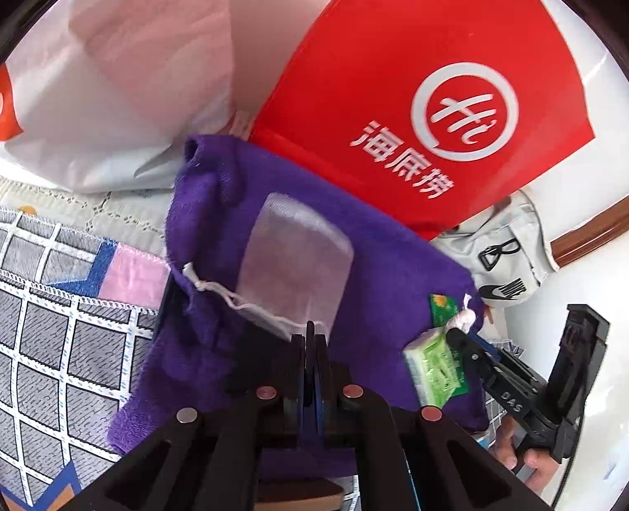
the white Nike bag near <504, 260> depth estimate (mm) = 277
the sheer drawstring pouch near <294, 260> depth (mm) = 180
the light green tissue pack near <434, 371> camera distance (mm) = 197
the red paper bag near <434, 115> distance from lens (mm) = 138
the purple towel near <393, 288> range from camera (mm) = 242
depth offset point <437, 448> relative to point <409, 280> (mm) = -217
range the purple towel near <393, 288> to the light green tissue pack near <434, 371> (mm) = 91
